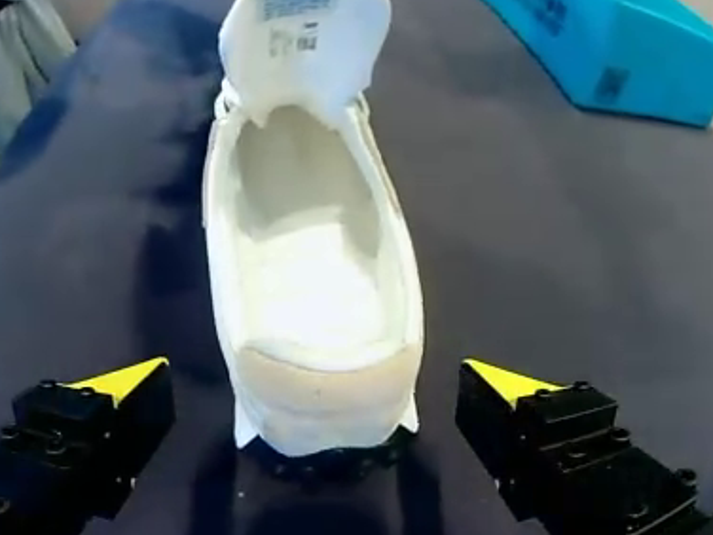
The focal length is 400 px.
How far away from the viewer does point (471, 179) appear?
0.995 feet

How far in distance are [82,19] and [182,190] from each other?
2043 millimetres

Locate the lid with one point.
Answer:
(302, 40)

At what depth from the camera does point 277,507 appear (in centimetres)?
17.7

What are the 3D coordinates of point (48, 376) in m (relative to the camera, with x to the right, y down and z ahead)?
(-0.192, 0.077, 0.193)

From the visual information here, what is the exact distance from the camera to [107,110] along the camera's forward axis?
32.7 cm

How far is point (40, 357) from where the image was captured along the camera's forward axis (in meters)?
0.197

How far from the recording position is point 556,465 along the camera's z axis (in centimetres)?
6.4

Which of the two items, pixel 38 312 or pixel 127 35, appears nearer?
pixel 38 312

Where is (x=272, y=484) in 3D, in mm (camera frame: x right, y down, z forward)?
(-41, 114, 183)

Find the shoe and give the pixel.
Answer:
(310, 230)

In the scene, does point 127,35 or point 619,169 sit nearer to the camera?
point 619,169

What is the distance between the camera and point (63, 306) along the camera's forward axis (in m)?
0.218

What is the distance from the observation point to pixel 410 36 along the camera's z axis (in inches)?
17.04

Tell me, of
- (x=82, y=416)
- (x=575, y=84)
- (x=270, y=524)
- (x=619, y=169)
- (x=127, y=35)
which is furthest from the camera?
(x=127, y=35)

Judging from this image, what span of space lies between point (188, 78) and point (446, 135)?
27.1 centimetres

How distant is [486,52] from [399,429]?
439mm

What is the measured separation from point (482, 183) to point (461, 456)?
20.4 cm

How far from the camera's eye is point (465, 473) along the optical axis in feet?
0.629
